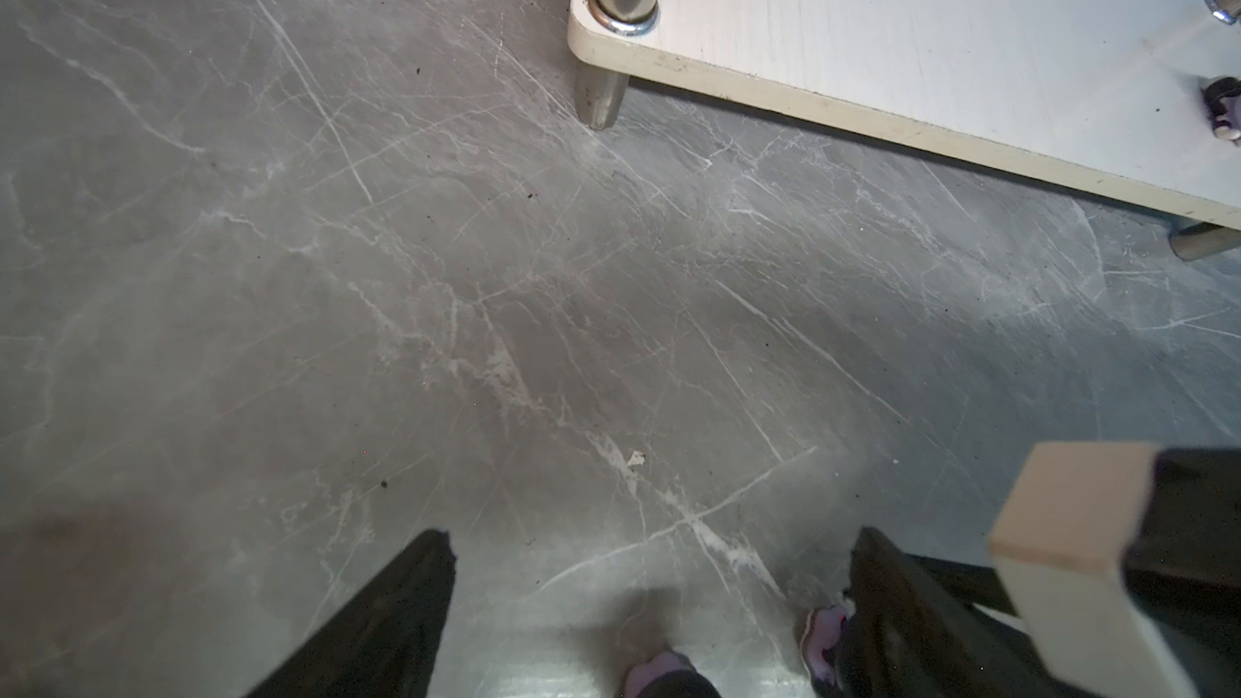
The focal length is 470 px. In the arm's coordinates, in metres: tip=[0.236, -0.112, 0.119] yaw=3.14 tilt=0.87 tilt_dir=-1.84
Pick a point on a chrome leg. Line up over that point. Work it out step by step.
Chrome leg: at (601, 86)
Where the gripper would land: (575, 515)
Error right in the picture ≈ -0.001 m
Error up in the picture ≈ 0.179 m
Picture right, in the arm's axes = (cos(yaw), sin(yaw)) = (cos(3.14), sin(3.14)) = (-1.000, 0.002)
Picture up, in the arm's axes = (-sin(yaw), cos(yaw)) = (-0.002, -1.000)
Move = error right * picture right + error up * picture up = -0.001 * (-1.000, 0.002) + 0.179 * (-0.002, -1.000) = (0.001, -0.179) m
New position = tip + move = (0.236, -0.112) + (0.001, -0.179) = (0.237, -0.291) m
Distance to move = sqrt(0.001^2 + (-0.179)^2) = 0.179 m
Lined up to begin with (within 0.02 m)? 0.179 >= 0.02, so no
